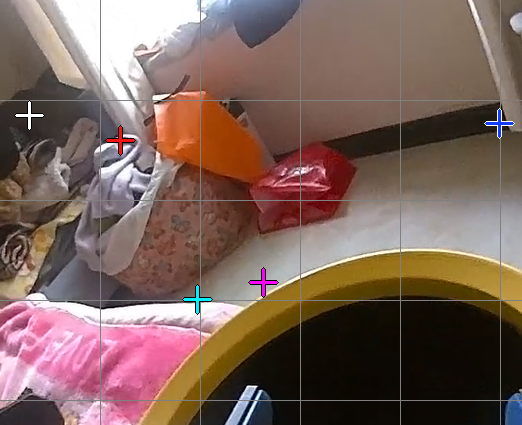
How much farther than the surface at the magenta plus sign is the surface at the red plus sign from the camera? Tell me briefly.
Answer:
Close to 0.29 m.
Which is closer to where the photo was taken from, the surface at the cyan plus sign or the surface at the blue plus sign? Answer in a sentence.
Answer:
The surface at the blue plus sign is closest.
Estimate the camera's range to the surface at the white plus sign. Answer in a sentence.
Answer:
Its depth is about 1.86 m.
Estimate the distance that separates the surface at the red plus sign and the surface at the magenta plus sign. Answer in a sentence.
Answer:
It's about 0.77 m.
